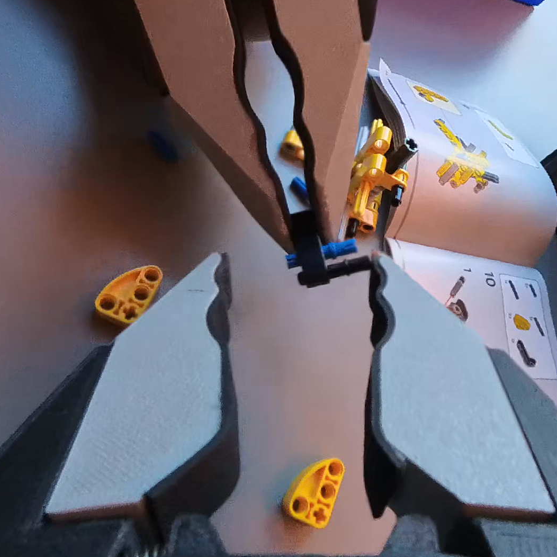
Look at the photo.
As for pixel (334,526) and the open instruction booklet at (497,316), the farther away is the open instruction booklet at (497,316).
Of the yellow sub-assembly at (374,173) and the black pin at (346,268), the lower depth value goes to the black pin.
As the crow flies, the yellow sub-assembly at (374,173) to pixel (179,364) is 12 centimetres.
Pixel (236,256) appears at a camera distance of 18 centimetres.
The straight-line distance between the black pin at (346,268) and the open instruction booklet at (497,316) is 12 centimetres.
